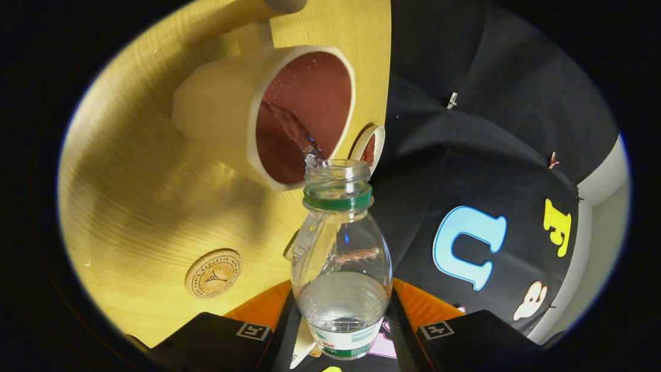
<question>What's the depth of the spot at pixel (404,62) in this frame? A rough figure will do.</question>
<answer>0.69 m</answer>
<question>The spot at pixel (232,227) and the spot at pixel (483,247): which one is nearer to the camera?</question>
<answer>The spot at pixel (232,227)</answer>
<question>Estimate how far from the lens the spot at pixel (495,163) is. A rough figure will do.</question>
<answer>0.68 m</answer>
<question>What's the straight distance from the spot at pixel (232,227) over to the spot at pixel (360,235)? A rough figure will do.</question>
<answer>0.19 m</answer>
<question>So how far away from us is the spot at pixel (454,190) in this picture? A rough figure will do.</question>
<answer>0.66 m</answer>
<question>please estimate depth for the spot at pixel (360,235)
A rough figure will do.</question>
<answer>0.09 m</answer>
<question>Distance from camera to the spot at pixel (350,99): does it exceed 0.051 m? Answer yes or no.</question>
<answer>Yes</answer>
